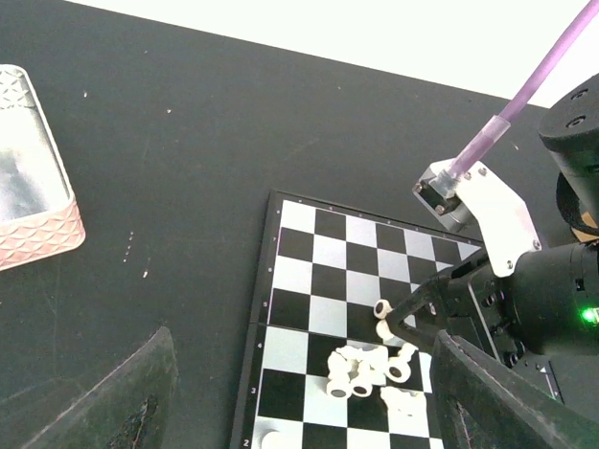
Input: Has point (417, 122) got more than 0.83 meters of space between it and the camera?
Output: nope
